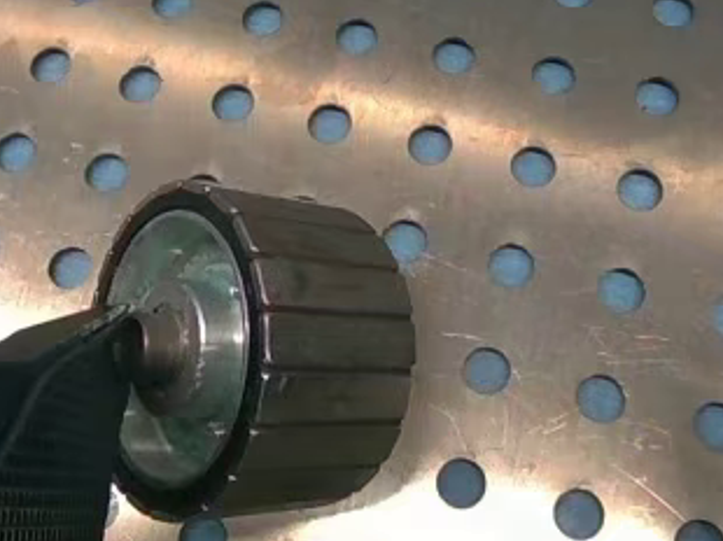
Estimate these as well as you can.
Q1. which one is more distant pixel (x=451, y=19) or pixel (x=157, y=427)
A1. Looking at pixel (x=451, y=19) and pixel (x=157, y=427), the one further back is pixel (x=451, y=19).

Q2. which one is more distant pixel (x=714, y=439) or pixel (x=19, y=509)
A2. Looking at pixel (x=714, y=439) and pixel (x=19, y=509), the one further back is pixel (x=714, y=439).

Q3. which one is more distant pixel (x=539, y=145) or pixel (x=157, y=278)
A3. Looking at pixel (x=539, y=145) and pixel (x=157, y=278), the one further back is pixel (x=539, y=145).

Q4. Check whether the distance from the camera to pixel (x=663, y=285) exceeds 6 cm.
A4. yep

